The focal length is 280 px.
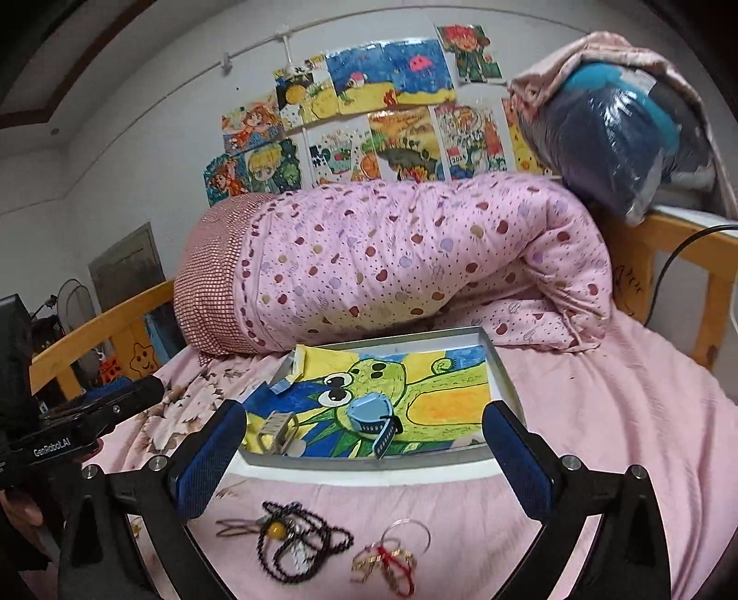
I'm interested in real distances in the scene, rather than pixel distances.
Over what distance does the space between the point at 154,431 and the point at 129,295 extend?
159.7 centimetres

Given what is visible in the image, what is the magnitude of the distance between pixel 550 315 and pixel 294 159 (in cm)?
111.2

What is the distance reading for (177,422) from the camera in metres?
0.42

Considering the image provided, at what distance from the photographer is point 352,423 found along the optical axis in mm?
327

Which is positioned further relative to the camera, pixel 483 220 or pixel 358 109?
pixel 358 109

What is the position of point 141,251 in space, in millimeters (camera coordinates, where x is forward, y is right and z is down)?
(1268, -1322, -419)

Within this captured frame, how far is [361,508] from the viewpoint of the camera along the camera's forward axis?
24.5cm

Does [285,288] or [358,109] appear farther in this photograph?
[358,109]

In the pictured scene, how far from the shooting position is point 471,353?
1.435ft

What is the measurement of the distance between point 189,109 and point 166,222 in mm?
639

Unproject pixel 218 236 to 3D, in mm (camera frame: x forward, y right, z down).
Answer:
(598, -350, -205)

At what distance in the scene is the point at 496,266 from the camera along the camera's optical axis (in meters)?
0.39

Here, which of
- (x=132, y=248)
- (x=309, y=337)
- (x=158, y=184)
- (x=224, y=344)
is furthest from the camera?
(x=132, y=248)

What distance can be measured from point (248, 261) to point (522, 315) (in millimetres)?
527

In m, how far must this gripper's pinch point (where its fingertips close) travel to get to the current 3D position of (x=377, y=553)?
0.18

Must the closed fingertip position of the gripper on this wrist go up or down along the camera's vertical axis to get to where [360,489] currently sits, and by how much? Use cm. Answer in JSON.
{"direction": "down", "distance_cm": 14.4}

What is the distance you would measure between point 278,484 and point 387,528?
0.475 feet

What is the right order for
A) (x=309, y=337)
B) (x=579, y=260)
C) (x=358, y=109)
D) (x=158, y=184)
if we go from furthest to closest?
(x=158, y=184) → (x=358, y=109) → (x=309, y=337) → (x=579, y=260)

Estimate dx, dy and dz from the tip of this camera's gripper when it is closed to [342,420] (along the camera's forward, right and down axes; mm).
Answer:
(247, -32, 100)

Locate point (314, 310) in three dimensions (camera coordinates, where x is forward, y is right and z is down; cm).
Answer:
(48.0, -8.5, -1.9)

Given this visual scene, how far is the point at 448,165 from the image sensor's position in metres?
0.99

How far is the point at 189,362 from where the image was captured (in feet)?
2.02

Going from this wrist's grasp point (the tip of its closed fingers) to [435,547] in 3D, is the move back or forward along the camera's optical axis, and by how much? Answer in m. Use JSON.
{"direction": "forward", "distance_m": 0.056}

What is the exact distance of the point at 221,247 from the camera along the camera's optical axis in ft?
1.89

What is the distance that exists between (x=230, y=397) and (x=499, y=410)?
0.49 metres

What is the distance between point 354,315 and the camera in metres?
0.46

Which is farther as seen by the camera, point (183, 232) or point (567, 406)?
point (183, 232)
